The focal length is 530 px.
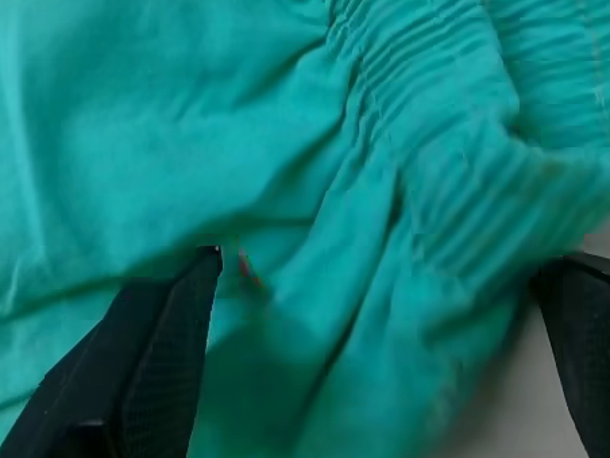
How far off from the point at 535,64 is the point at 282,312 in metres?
0.060

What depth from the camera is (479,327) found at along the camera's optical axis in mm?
83

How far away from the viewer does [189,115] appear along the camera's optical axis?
104mm

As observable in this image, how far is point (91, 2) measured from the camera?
0.344 ft

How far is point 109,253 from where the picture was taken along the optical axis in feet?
0.326

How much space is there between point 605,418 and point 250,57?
87mm

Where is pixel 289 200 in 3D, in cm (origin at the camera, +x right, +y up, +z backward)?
(-0.3, 0.5, -10.2)

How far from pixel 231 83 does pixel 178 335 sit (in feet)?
0.170

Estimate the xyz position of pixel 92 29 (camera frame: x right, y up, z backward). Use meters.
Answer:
(-0.042, 0.040, -0.104)

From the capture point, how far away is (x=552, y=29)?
8.2 centimetres

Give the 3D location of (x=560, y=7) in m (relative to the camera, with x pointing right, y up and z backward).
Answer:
(0.041, 0.035, -0.083)

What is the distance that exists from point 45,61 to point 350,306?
7.5 cm

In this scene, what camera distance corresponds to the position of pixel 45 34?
10.3 cm

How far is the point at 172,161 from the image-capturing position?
10.2cm

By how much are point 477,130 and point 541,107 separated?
0.016 meters

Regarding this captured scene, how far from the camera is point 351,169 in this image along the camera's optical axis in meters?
0.097

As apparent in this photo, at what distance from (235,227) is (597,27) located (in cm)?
7.0

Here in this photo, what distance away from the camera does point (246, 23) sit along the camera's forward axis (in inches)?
4.13
